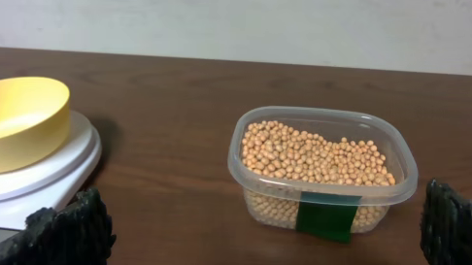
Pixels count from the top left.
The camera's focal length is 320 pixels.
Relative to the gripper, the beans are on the right.
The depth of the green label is 26 cm.
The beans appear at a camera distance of 30 cm.
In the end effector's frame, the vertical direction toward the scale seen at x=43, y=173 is down.
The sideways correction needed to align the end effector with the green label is 6 cm to the right.
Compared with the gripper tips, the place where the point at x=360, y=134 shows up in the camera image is higher.
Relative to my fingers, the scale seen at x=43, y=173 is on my left.
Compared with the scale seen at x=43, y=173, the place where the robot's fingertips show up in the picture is lower.
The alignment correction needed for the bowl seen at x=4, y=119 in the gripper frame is 28 cm to the left and 8 cm down.
